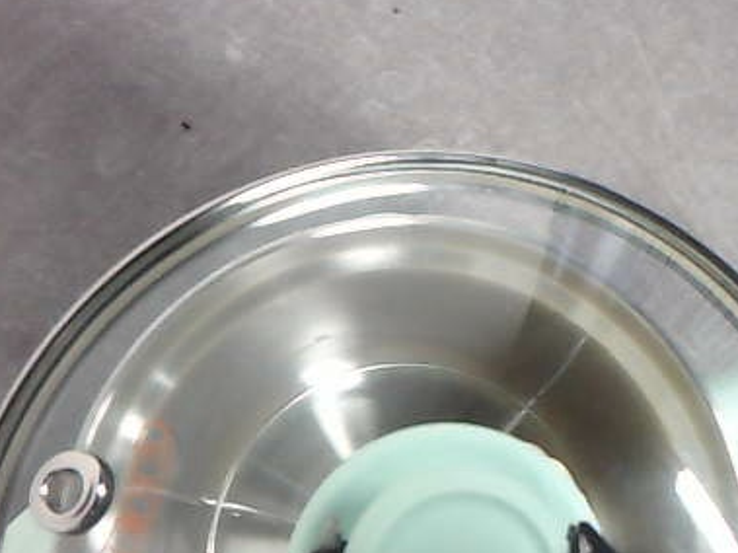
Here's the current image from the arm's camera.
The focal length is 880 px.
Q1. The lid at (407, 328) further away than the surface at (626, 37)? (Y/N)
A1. N.

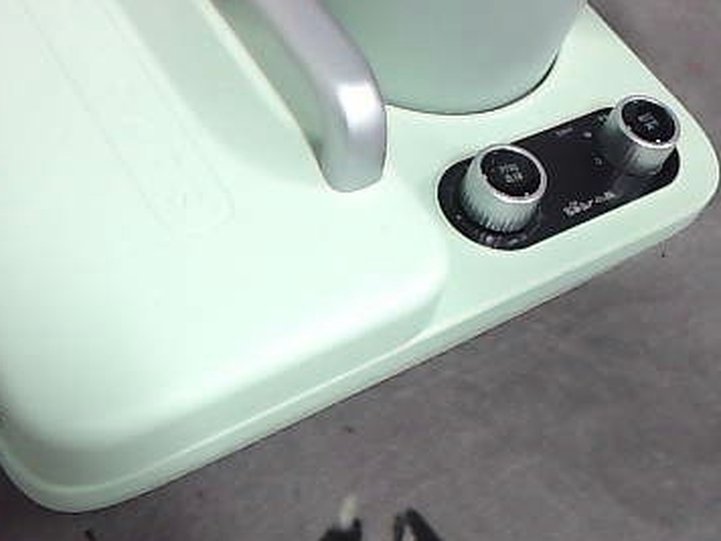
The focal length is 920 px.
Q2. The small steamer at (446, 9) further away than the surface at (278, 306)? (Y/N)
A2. Y.

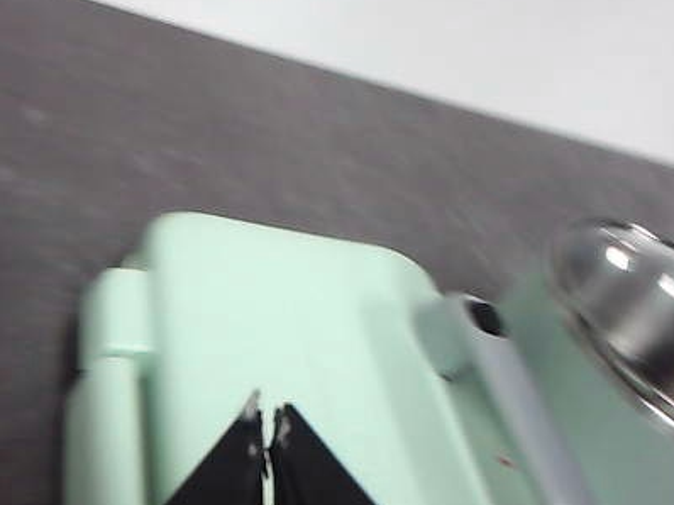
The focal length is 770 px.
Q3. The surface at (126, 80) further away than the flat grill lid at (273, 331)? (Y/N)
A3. Y.

